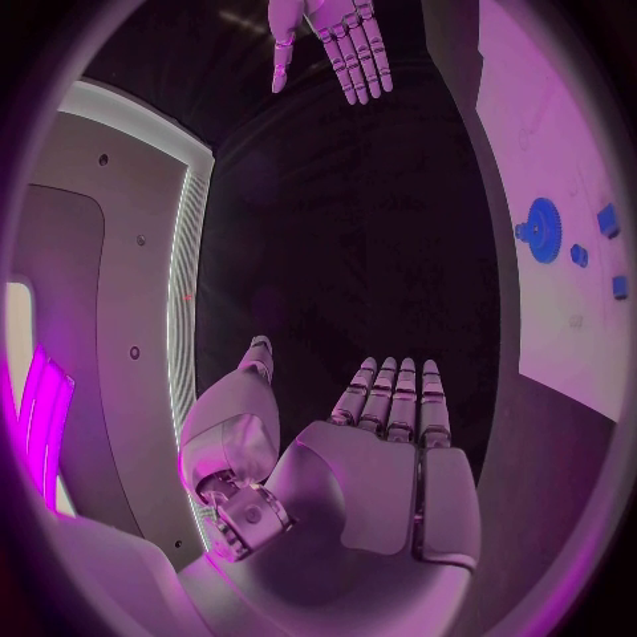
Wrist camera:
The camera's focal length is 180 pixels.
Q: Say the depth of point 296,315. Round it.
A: 76 cm
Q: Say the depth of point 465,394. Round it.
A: 46 cm
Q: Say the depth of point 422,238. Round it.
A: 53 cm
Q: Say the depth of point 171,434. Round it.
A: 100 cm
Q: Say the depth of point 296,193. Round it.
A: 77 cm
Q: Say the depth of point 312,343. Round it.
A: 72 cm
